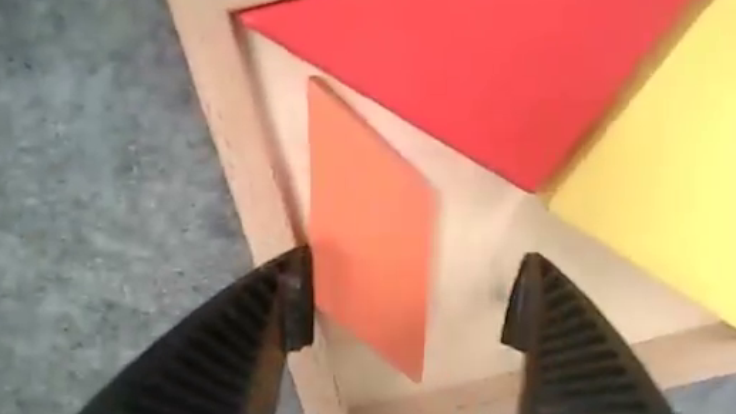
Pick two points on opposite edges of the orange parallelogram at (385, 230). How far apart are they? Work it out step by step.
Physical size ≈ 2.9 cm
Edges: (308, 230), (434, 230)
Apparent size = 434 - 308 = 126 px
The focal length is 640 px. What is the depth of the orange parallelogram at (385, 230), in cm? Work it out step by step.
Distance from the camera = focal length · physical size / apparent size = 640 · 2.9 / 126 = 14.7 cm
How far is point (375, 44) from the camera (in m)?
0.124
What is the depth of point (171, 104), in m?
0.133
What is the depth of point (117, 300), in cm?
14.9
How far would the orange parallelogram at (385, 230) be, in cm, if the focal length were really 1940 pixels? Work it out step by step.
Distance from the camera = focal length · physical size / apparent size = 1940 · 2.9 / 126 = 44.7 cm
